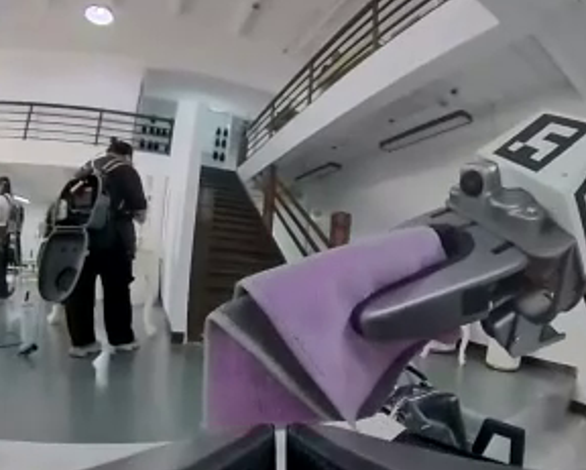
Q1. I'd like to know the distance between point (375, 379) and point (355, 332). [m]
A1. 0.04 m

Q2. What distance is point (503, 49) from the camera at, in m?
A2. 2.06 m

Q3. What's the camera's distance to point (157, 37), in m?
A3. 5.27 m

